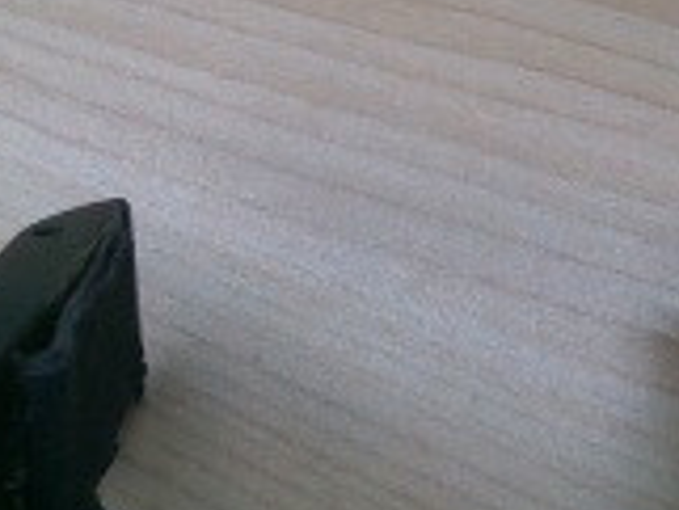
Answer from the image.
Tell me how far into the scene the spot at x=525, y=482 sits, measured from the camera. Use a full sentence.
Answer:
The spot at x=525, y=482 is at a depth of 0.101 m.
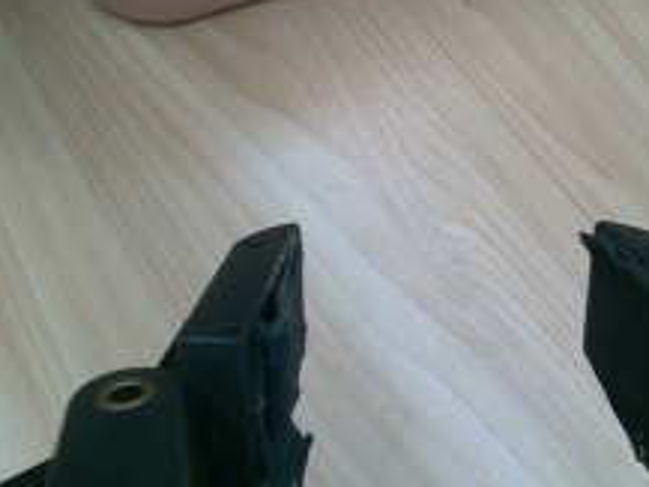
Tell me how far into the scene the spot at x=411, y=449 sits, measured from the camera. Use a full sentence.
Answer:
The spot at x=411, y=449 is at a depth of 0.199 m.
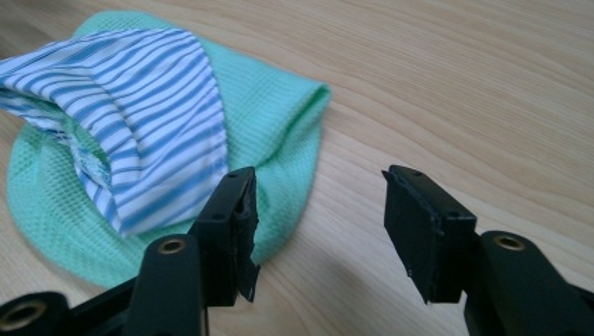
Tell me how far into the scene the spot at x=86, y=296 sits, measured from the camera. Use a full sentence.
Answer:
The spot at x=86, y=296 is at a depth of 0.122 m.
